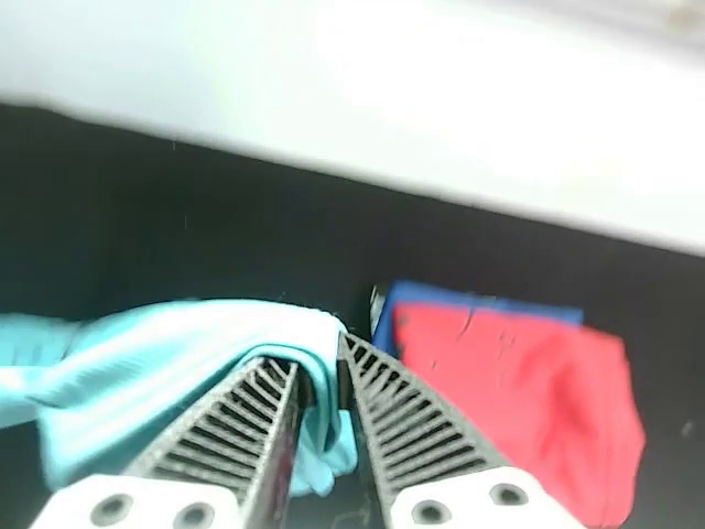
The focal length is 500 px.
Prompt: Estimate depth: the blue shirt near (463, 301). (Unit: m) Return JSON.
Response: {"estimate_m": 0.41}

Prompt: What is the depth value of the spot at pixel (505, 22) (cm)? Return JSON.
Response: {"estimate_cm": 41}

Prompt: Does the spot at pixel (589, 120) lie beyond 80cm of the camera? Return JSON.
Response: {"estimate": false}

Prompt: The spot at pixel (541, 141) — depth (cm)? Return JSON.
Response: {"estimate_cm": 50}

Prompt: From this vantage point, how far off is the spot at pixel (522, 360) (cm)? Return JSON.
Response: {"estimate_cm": 38}

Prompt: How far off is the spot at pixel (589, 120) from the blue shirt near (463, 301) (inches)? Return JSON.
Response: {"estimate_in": 9}

